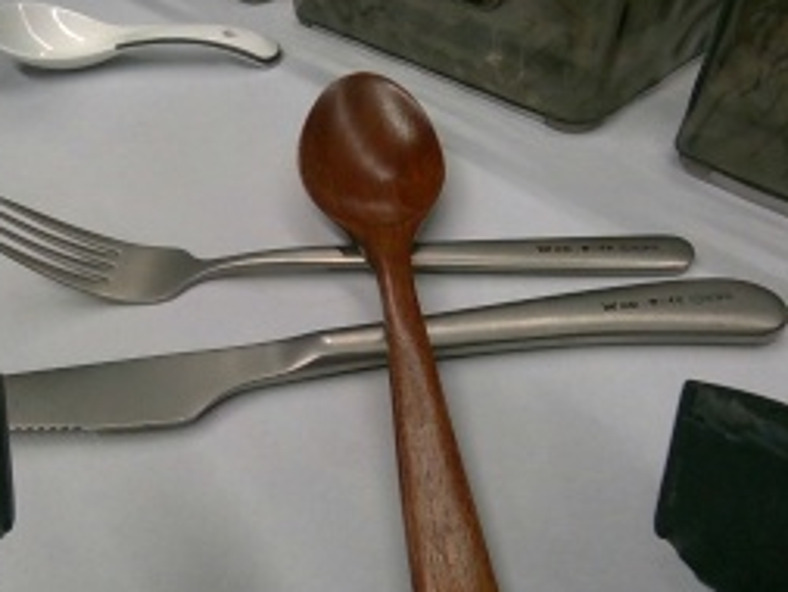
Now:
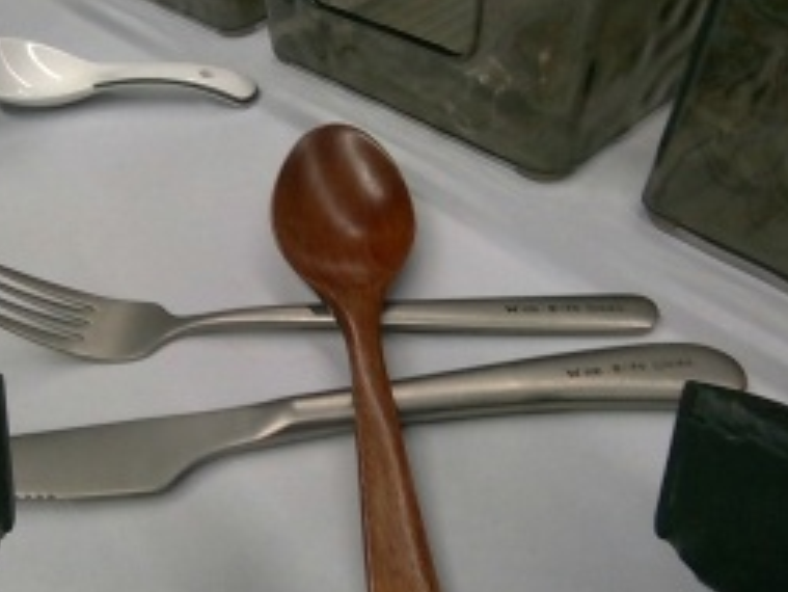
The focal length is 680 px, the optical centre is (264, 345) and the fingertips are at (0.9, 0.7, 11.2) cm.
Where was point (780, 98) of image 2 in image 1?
out of view
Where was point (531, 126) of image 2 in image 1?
[559, 77]
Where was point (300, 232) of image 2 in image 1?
[328, 175]
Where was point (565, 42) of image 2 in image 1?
out of view
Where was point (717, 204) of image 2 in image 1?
[754, 146]
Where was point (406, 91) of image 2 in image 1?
[431, 49]
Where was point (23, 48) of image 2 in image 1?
[46, 12]
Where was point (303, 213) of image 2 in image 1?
[331, 158]
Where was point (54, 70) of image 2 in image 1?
[76, 32]
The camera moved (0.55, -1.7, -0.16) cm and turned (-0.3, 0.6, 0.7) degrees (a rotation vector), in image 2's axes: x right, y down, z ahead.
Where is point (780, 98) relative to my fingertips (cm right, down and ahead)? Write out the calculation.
In image 1: out of view, so can't triangulate
Depth by eye: about 15.1 cm
Right of the camera: about 11.6 cm
Down from the camera: about -5.6 cm
Offset = (right, down, depth) - fingertips = (11.6, -5.6, 15.1) - (0.9, 0.7, 11.2) = (10.7, -6.3, 3.9) cm
Is that point where the fingertips would close? no
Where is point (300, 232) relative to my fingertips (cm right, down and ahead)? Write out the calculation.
In image 1: (328, 175)
Lens distortion: small
Without the rotation = (328, 175) rotated by (0.3, -0.6, -0.7) degrees = (319, 171)
Parallax in y = 171 - 232 = -61 px
Pixels from centre = 171 - 345 = -174 px
Depth = (focal length * move down - pixels from centre * move ahead) / parallax = (680 * (-1.7) - (-174) * (-0.16)) / (-61) = (-1156 - 27.84) / (-61) = -1183.84 / (-61) = 19.4 cm
Right of the camera = (x - centre x) * depth / focal length = (300 - 264) * 19.4 / 680 = 1.0 cm
Down from the camera = (y - centre y) * depth / focal length = (232 - 345) * 19.4 / 680 = -3.2 cm
Offset = (right, down, depth) - fingertips = (1.0, -3.2, 19.4) - (0.9, 0.7, 11.2) = (0.1, -3.9, 8.2) cm
Is that point where the fingertips would close? no
